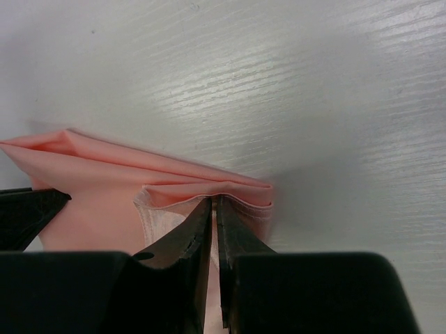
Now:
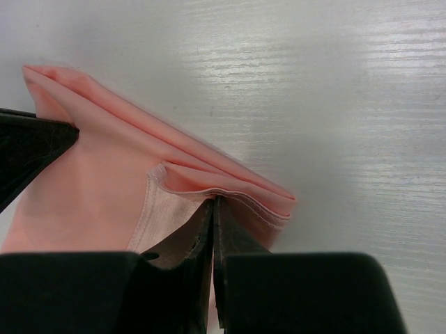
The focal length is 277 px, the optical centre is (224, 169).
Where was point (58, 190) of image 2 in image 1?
[80, 239]
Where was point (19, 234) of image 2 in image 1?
hidden
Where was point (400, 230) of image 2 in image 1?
[400, 225]
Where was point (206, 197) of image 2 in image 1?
moved
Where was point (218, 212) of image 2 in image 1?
on the gripper
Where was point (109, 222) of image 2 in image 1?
hidden
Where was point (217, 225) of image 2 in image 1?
on the gripper
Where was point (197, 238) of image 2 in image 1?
on the gripper
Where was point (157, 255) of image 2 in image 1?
on the gripper
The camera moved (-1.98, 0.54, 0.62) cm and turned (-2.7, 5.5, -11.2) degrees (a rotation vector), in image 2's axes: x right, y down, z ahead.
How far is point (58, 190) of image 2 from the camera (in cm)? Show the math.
Match in image 1: (80, 239)
Lens distortion: small
With the camera's turn undone = (80, 239) rotated by (2.7, -5.5, 11.2) degrees = (36, 196)
Parallax in x = 36 - 58 = -22 px
Pixels from centre = 36 - 224 = -188 px
Depth = (focal length * move right - pixels from centre * move ahead) / parallax = (277 * (-1.98) - (-188) * 0.62) / (-22) = (-548.46 - (-116.56)) / (-22) = -431.9 / (-22) = 19.6 cm
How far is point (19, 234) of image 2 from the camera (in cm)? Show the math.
Match in image 1: hidden, so can't triangulate
Depth ~ 22.3 cm
